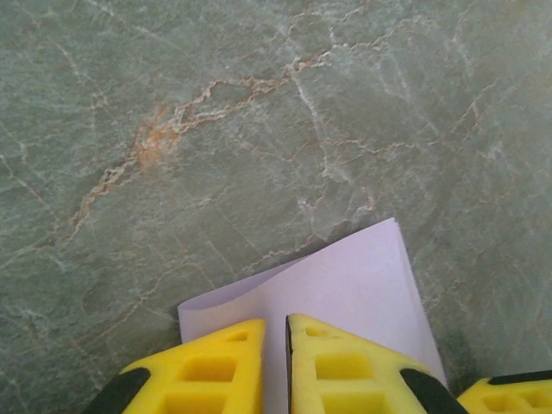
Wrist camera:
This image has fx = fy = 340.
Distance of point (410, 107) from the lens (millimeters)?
That's 169 mm.
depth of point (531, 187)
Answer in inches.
About 9.1 in.
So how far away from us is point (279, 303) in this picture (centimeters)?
10.5 cm, roughly.
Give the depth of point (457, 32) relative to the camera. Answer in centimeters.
Depth: 21.8 cm.
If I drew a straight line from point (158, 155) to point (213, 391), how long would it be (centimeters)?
Roughly 6.3 cm in a straight line.
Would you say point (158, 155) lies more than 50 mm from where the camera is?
yes
